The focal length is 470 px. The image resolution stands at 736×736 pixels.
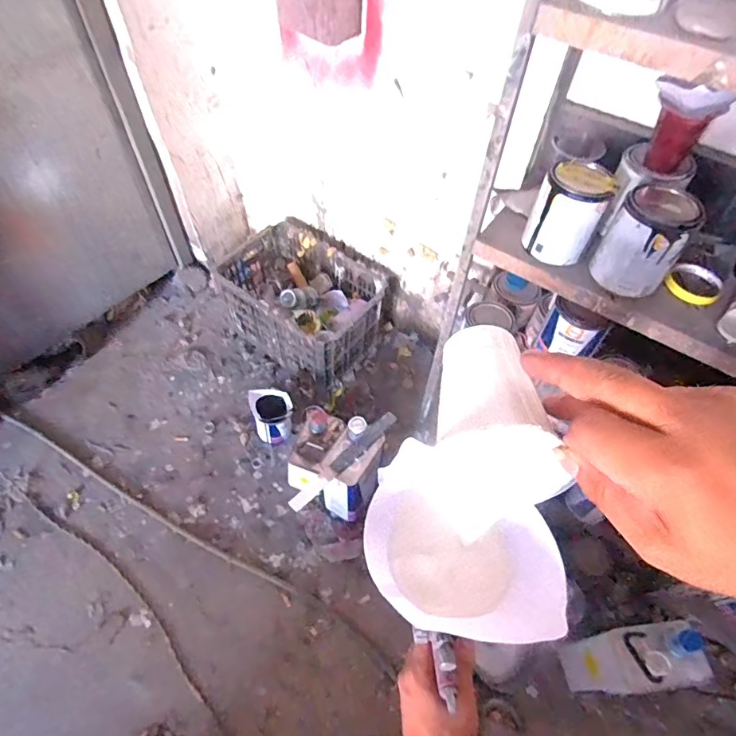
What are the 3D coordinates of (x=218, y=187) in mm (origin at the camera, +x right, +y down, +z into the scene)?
(-554, -669, 1737)

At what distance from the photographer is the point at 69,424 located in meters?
1.538

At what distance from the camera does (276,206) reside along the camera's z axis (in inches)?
68.92

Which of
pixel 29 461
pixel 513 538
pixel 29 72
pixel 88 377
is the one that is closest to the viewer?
pixel 513 538

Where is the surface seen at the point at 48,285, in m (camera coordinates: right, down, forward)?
(-1.046, -0.270, 1.535)

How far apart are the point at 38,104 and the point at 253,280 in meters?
0.769

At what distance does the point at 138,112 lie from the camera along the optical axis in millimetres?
1403

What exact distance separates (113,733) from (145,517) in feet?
1.618

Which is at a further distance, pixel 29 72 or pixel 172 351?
pixel 172 351

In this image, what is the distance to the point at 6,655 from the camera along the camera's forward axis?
3.754 feet

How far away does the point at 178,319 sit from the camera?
1801 millimetres

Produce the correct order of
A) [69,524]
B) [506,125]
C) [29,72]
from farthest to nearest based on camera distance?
[69,524], [29,72], [506,125]

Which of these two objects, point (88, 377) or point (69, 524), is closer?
point (69, 524)

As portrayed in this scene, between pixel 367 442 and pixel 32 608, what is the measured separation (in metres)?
0.966

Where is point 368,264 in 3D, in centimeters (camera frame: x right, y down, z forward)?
(0.1, -36.3, 164.9)

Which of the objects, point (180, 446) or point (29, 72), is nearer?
point (29, 72)

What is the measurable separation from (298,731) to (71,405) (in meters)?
1.220

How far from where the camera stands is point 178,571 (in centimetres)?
125.6

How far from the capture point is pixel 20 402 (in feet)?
5.139

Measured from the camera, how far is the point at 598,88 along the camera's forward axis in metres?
0.837

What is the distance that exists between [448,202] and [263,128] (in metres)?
0.734

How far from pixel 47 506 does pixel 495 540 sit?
147.0 centimetres

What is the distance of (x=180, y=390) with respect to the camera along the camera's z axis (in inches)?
63.47
